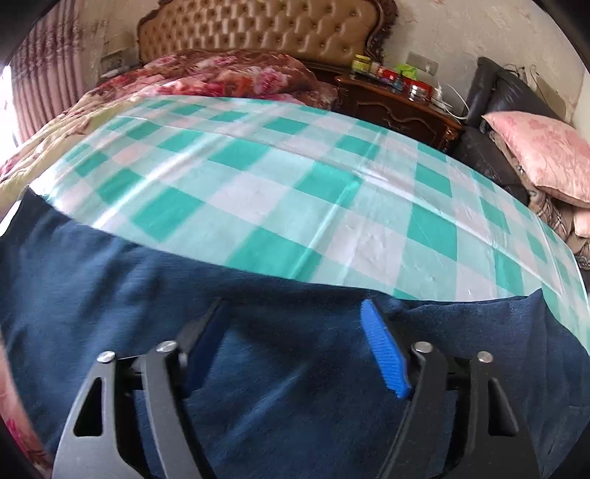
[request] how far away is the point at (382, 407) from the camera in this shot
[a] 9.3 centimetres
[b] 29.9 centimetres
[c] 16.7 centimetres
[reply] a
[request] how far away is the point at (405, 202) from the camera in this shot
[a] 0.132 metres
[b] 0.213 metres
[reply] b
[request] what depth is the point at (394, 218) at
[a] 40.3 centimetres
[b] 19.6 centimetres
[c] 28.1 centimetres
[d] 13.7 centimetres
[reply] b
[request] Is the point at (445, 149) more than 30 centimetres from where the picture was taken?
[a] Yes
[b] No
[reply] a
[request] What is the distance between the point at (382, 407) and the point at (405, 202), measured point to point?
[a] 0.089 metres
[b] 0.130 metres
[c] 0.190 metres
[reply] c
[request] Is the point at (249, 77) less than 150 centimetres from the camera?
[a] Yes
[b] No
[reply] a
